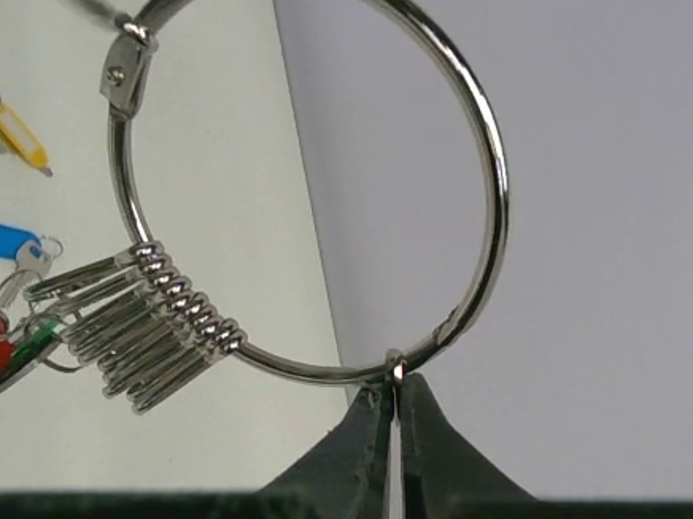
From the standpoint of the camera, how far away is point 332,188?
81.9 centimetres

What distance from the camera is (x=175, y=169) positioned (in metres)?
0.601

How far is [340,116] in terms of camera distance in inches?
32.22

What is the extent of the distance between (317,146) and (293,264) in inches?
7.22

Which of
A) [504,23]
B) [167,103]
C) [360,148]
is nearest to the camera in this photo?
[167,103]

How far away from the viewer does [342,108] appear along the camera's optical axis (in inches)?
32.19

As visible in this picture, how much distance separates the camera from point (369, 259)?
79.1 cm

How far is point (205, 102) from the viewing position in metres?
0.666

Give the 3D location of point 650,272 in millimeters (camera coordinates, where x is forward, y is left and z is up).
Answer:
(631, -323, -13)

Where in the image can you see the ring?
(496, 164)

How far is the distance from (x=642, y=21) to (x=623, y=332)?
33.2cm

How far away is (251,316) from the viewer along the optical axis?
2.110ft

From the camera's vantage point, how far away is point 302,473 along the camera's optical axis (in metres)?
0.085

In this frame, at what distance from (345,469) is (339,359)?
2.279 feet

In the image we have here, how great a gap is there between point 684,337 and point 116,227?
21.87 inches

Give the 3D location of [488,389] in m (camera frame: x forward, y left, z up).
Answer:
(0.710, -0.168, -0.154)

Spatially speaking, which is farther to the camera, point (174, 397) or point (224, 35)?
point (224, 35)

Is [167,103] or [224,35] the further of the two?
[224,35]
